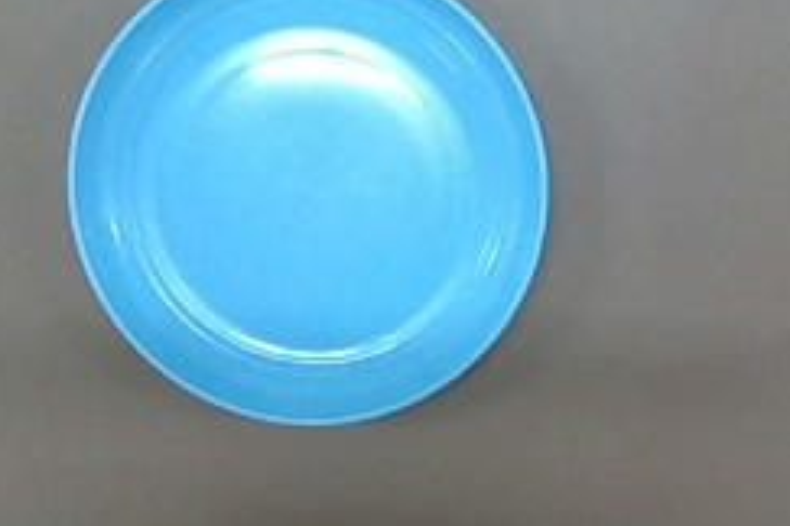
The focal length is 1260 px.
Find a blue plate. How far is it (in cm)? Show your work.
Location: (313, 189)
Opposite edges: (69, 188), (551, 188)
Size in pixels = 551 − 69 = 482 px
Actual size ≈ 19.7 cm
Distance from the camera = focal length × actual size ÷ size in pixels = 1260 × 19.7 ÷ 482 = 51.5 cm
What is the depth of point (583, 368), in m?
0.558
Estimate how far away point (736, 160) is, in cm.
54.2
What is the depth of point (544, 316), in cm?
55.3
